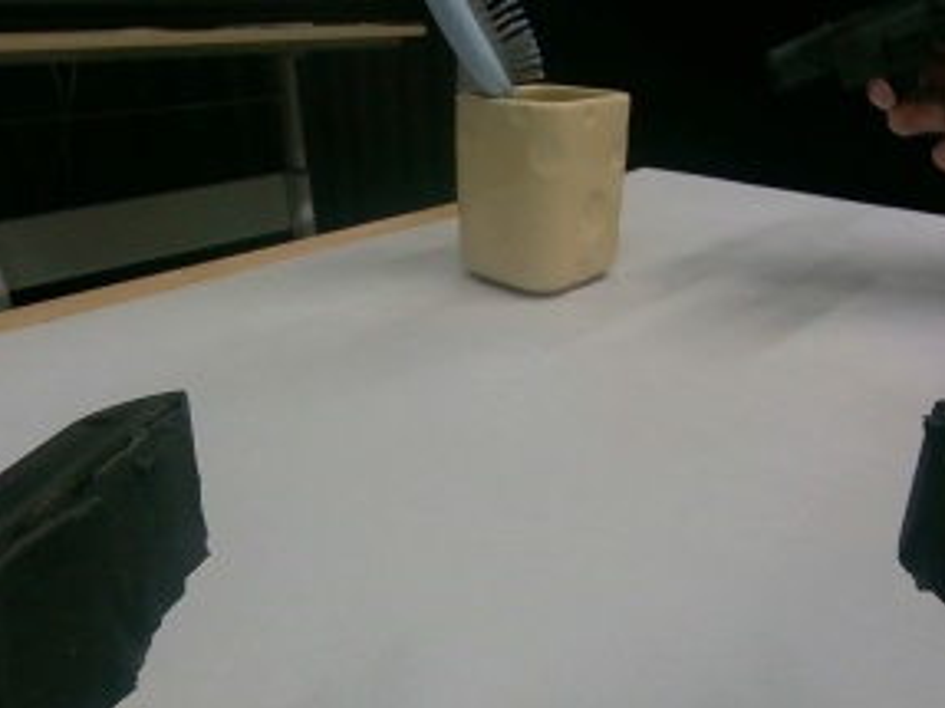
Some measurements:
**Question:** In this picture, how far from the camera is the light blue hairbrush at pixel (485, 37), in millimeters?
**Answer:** The depth is 399 millimeters.

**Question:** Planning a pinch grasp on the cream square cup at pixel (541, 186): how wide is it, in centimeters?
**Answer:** Probably around 9.7 centimeters.

